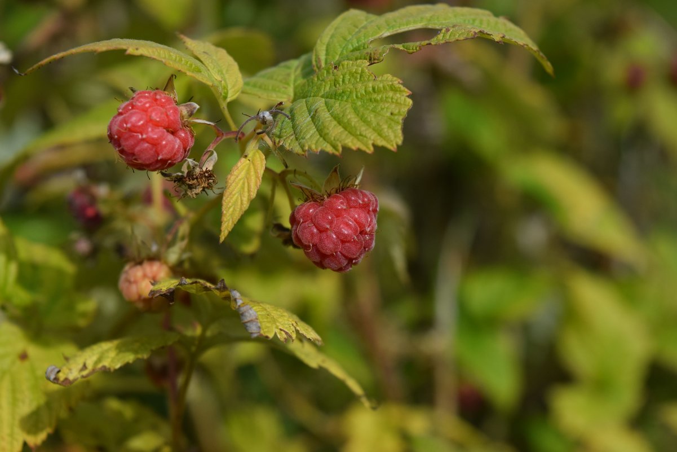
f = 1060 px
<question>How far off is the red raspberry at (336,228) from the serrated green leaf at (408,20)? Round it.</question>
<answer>4 centimeters</answer>
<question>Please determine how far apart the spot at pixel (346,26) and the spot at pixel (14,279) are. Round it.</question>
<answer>9 centimeters</answer>
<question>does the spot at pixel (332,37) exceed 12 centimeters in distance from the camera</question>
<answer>yes</answer>
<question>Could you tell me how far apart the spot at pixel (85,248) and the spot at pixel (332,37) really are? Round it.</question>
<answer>8 centimeters</answer>
